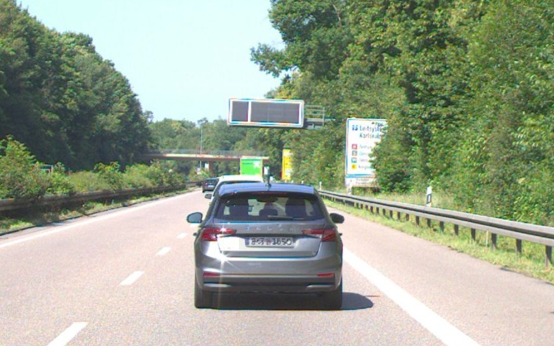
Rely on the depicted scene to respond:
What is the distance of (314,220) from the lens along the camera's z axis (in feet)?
76.8

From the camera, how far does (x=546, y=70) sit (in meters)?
55.3

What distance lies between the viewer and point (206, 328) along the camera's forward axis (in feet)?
69.8

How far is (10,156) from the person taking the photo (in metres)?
66.1

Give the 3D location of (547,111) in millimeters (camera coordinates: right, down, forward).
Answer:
(6873, -1549, 55143)

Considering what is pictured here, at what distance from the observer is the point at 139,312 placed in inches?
927

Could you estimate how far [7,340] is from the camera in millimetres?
19373

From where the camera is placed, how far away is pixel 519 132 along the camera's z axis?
2258 inches

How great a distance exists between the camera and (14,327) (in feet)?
69.2

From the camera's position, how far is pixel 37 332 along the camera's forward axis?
20309 mm

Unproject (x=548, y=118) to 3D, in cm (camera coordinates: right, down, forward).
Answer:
(684, -136, 5467)

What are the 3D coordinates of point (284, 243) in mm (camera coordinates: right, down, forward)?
(82, 754, 23572)
